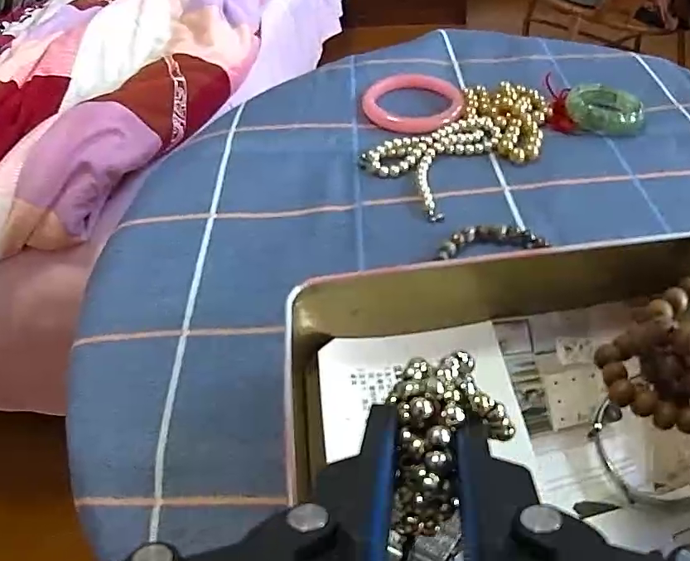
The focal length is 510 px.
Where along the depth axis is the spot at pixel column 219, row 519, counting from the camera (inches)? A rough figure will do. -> 7 inches
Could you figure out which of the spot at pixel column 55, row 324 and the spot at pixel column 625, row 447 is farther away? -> the spot at pixel column 55, row 324
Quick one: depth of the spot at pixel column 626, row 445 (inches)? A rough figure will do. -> 7 inches
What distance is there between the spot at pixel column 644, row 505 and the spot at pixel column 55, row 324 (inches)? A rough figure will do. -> 26 inches
